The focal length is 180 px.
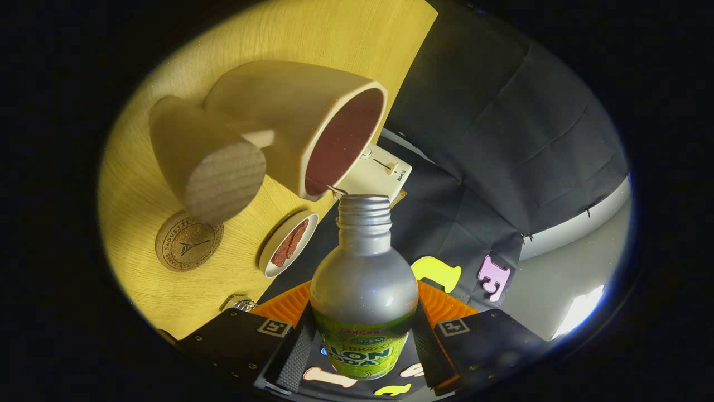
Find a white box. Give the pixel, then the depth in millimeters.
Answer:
(376, 174), 390 millimeters

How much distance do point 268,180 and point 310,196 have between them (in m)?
0.147

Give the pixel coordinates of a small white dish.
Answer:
(289, 243)

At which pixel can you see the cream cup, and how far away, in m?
(312, 128), 0.048 m

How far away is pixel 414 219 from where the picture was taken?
791 millimetres

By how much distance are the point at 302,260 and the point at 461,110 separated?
3.190 ft

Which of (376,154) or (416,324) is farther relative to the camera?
(376,154)

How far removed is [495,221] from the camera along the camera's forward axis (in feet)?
3.079

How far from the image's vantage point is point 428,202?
0.841m

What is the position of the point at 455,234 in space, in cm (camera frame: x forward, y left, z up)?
(82.0, -46.7, -15.1)

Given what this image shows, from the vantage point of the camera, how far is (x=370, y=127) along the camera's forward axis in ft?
0.342

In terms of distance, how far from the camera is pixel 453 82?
517 millimetres

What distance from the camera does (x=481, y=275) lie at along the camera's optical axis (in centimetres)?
80.4

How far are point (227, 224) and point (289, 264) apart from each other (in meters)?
0.256

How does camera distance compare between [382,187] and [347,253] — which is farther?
[382,187]

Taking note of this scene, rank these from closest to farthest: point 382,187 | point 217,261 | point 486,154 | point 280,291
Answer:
point 217,261
point 382,187
point 280,291
point 486,154

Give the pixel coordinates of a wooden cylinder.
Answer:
(206, 161)

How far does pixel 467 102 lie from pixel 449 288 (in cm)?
97.9

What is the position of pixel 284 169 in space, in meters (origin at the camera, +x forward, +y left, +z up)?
(0.061, 0.028, 0.016)

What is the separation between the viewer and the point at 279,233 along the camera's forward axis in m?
0.267

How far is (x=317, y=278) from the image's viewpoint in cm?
9.8

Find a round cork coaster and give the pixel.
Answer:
[188,240]
